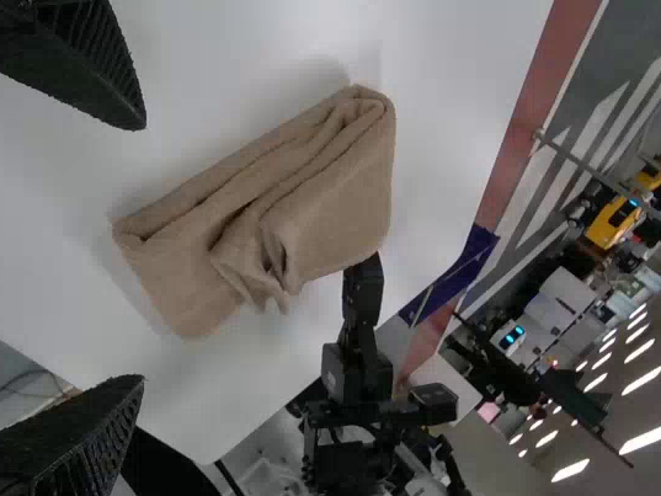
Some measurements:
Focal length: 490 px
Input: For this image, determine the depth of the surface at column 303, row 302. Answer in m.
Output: Approximately 0.60 m.
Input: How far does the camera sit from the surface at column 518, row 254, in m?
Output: Approximately 6.15 m.
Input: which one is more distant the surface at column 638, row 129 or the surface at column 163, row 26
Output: The surface at column 638, row 129.
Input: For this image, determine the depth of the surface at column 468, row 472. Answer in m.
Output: Approximately 6.14 m.
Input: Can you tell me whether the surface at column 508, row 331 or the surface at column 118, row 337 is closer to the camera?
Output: The surface at column 118, row 337.
